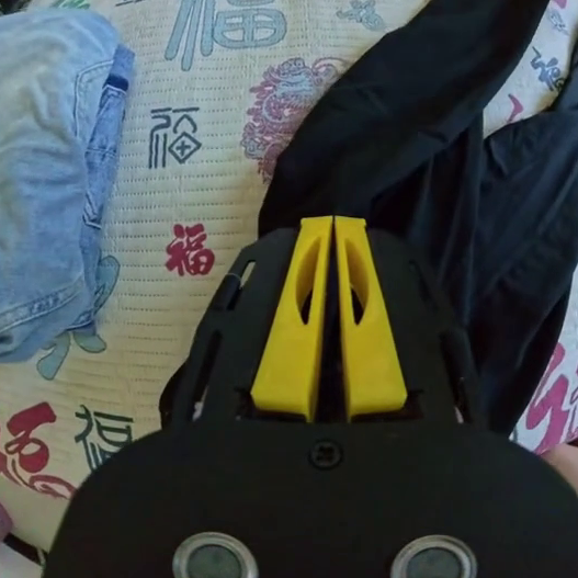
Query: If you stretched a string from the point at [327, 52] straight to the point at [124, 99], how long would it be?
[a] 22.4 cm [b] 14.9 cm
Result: a
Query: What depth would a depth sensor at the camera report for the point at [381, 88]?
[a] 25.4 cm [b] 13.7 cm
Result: a
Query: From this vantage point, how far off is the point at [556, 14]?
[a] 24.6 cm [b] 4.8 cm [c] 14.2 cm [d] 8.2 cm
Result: a
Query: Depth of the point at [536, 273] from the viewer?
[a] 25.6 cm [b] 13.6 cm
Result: a
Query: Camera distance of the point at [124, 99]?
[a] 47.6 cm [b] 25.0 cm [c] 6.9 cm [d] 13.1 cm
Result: b
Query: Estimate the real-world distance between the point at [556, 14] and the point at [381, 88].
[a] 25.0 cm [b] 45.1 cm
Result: b
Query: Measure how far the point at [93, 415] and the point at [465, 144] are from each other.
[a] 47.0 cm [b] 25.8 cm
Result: a
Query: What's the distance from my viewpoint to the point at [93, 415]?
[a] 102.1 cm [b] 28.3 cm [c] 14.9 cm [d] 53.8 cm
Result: b
